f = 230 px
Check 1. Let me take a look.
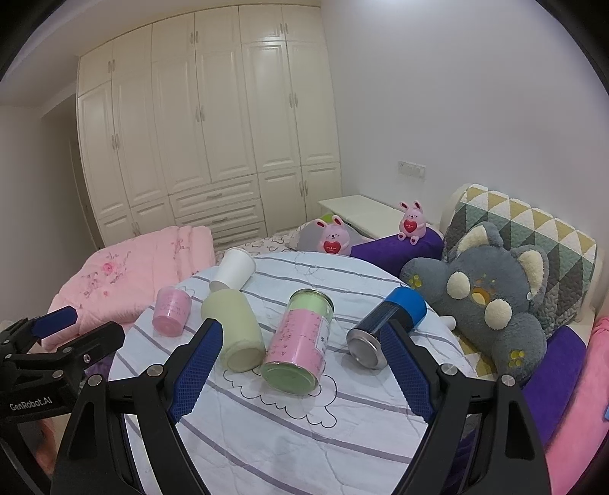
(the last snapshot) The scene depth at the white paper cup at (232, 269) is 43 cm.
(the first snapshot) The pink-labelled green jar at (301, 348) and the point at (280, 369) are 3 cm apart.
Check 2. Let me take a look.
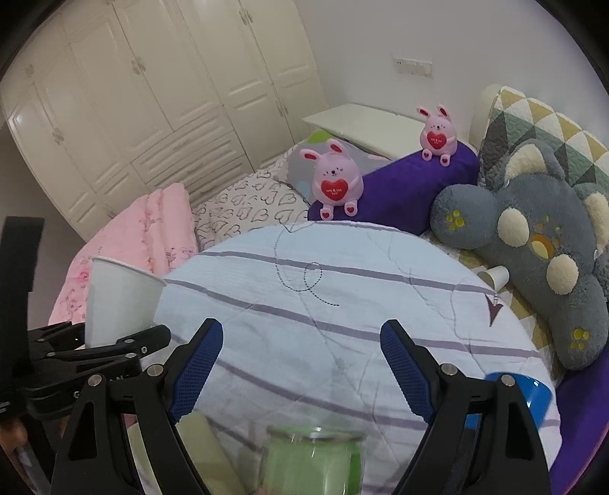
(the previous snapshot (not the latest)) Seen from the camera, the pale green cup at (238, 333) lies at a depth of 27 cm.
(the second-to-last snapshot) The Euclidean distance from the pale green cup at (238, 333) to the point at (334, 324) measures 15 cm.
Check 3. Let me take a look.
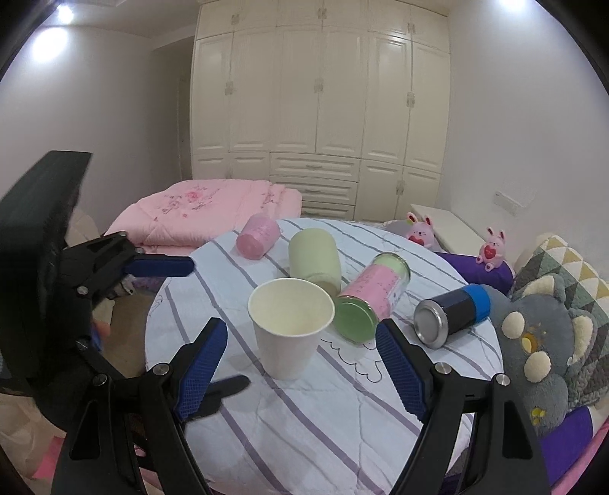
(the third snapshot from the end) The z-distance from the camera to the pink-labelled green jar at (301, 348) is 24 cm.
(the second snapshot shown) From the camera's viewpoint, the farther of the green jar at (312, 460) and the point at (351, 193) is the point at (351, 193).
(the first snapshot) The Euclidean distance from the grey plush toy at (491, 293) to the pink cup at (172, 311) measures 82 cm.
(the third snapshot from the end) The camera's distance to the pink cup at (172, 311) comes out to 34 cm.
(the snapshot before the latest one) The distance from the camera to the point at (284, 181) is 117 cm.
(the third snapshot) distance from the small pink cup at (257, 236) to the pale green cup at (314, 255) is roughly 13 cm
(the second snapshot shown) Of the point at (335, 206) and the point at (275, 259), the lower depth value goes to the point at (275, 259).
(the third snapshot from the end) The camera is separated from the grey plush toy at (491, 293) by 54 cm.
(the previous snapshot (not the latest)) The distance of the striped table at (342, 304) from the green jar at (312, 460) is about 14 cm.
